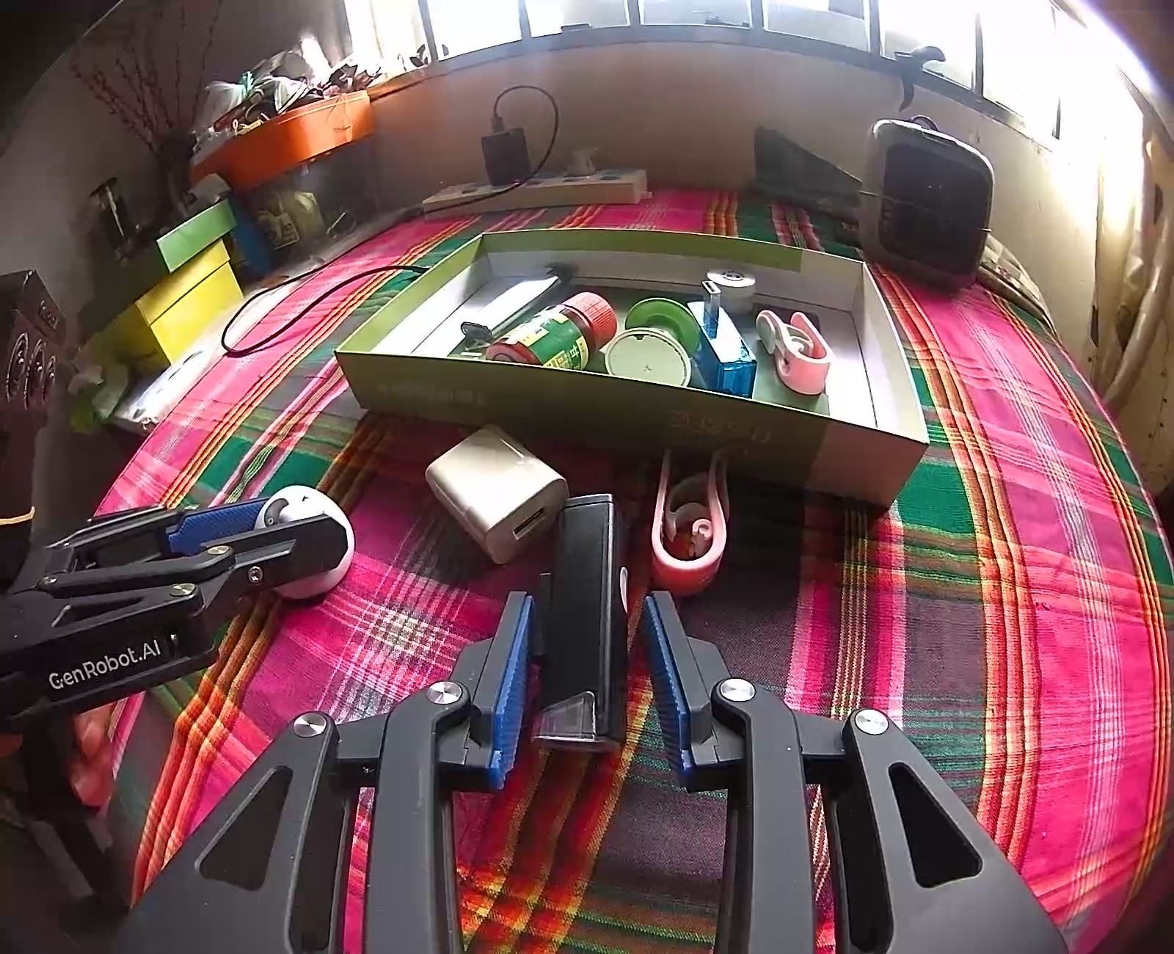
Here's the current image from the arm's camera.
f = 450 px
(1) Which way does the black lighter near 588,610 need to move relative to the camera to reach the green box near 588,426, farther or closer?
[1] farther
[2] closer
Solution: [1]
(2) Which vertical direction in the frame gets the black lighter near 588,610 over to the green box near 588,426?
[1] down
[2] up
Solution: [2]
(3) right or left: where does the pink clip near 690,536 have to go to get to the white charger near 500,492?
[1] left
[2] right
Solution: [1]
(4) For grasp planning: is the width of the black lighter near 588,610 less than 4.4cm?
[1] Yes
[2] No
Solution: [1]
